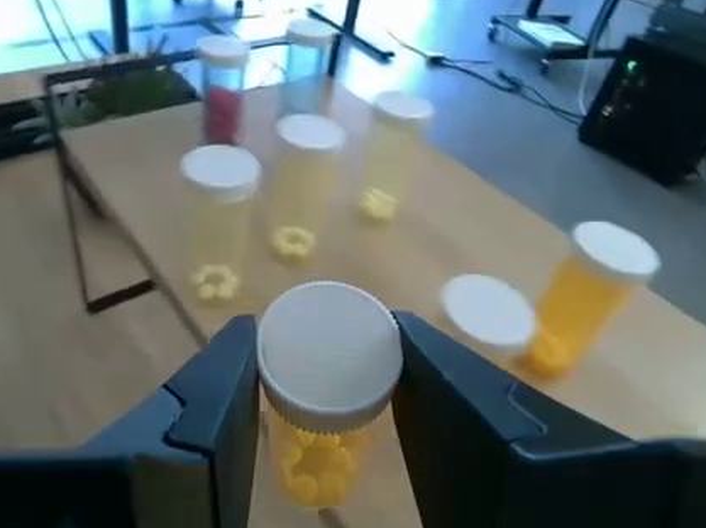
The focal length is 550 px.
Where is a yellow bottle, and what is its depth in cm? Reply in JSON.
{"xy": [612, 264], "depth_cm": 17.3}
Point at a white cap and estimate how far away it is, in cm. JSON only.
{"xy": [329, 352], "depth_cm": 9.5}
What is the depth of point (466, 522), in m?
0.07
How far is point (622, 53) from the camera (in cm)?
238.8
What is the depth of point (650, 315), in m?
0.25
